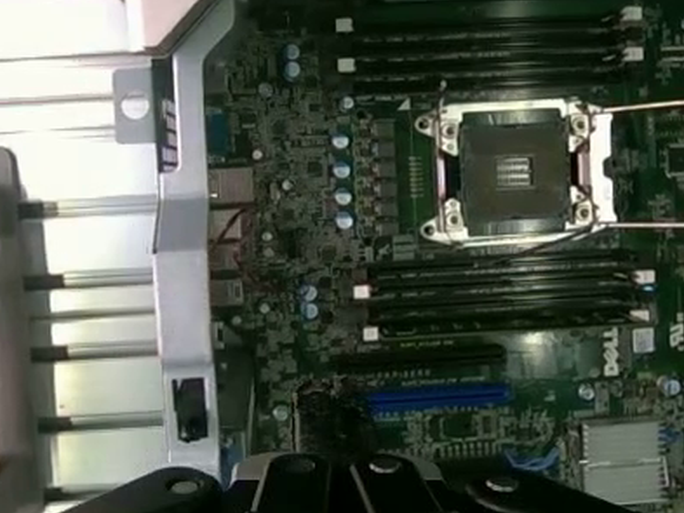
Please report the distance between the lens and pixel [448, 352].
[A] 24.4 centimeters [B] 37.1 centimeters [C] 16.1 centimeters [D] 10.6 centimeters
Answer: B
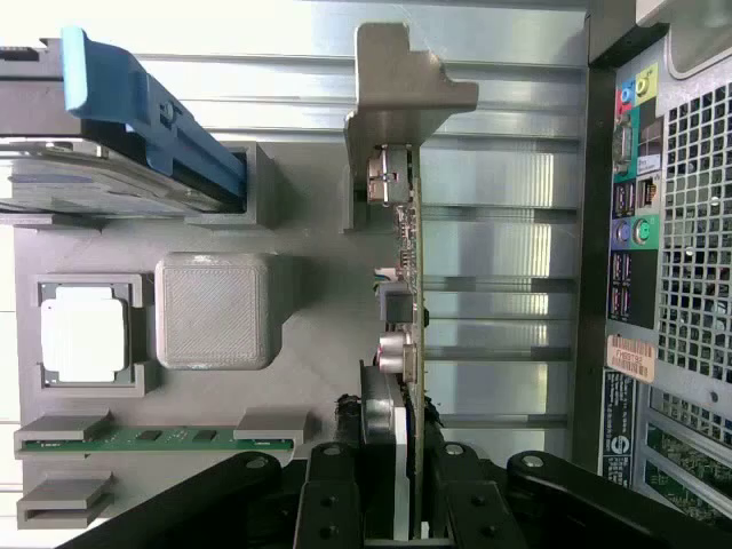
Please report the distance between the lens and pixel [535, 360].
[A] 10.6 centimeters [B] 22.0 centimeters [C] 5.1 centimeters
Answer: B
